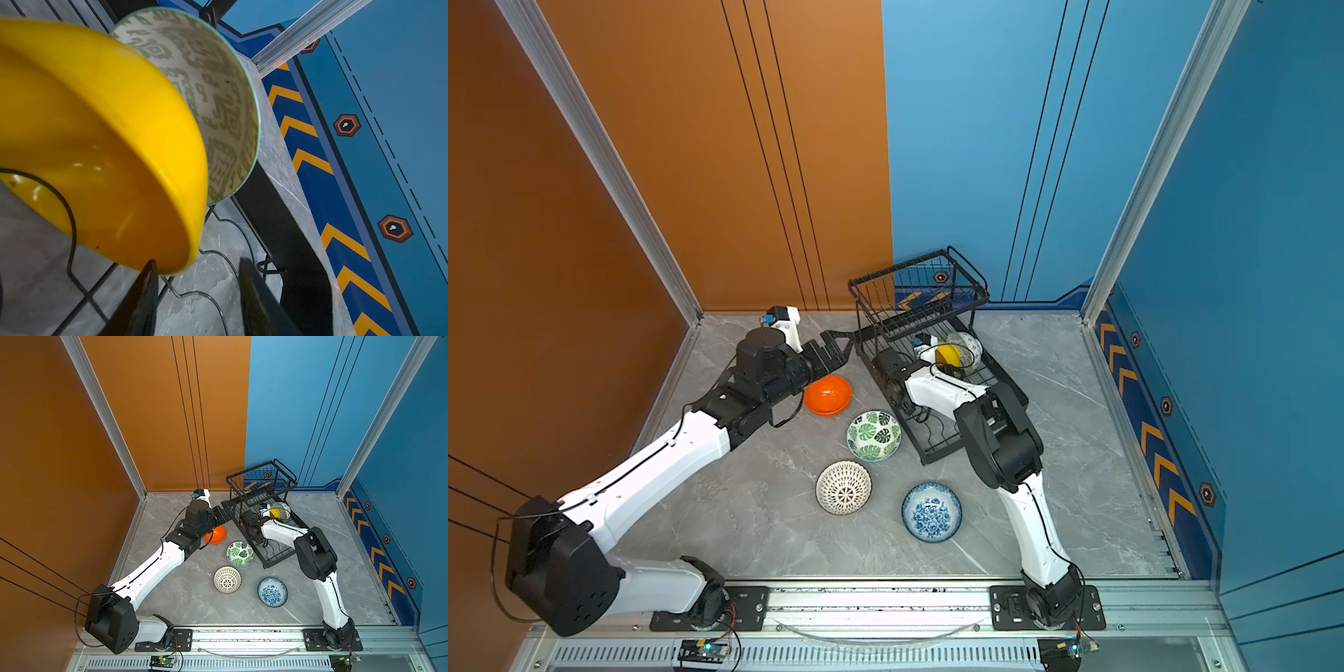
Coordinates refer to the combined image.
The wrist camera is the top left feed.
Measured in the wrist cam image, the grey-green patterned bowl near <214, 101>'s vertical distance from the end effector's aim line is 2.3 inches up.
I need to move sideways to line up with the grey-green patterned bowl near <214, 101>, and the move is 0.3 inches to the right.
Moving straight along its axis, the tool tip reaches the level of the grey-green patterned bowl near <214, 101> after 2.6 inches.
